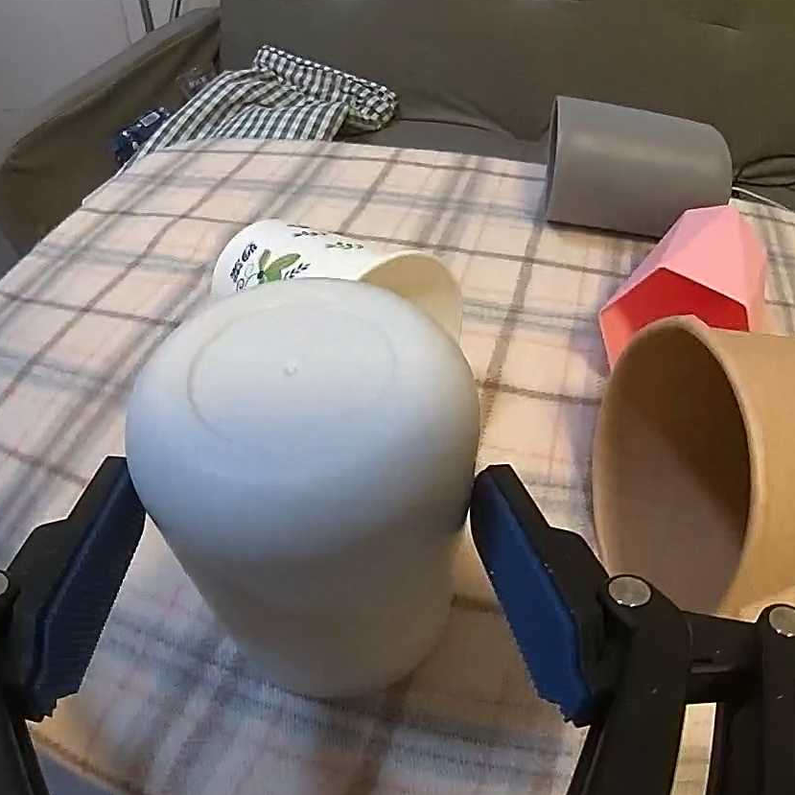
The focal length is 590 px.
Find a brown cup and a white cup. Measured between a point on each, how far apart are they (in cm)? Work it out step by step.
Brown cup: at (759, 478), depth ≈ 9.6 cm
White cup: at (264, 253), depth ≈ 21.7 cm
Difference across the image ≈ 12.7 cm
Depth difference = 21.7 − 9.6 = 12.1 cm
Straight-line distance = √(difference across the image² + depth difference²) = √(12.7² + 12.1²) = 17.5 cm
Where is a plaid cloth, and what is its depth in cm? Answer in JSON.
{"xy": [418, 794], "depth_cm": 11.5}
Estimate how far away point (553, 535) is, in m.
0.087
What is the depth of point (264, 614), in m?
0.103
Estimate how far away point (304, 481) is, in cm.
8.7
